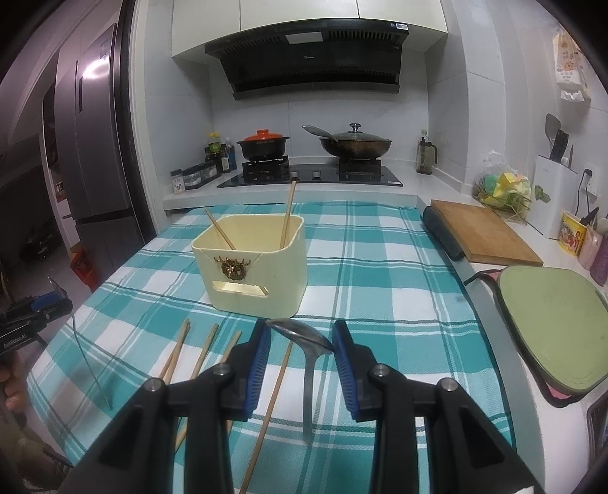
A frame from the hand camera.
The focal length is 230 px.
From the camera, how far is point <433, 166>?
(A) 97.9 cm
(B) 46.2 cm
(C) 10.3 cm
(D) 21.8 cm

(A) 97.9 cm

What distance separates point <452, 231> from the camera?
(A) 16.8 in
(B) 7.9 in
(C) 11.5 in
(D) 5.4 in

(A) 16.8 in

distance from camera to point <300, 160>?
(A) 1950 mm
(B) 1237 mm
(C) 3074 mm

(B) 1237 mm

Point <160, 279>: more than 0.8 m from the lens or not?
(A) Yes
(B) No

(B) No

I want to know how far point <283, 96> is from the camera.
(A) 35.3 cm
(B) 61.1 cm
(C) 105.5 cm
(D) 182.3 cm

(C) 105.5 cm

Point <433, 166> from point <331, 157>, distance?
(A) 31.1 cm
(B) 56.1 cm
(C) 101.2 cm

(B) 56.1 cm

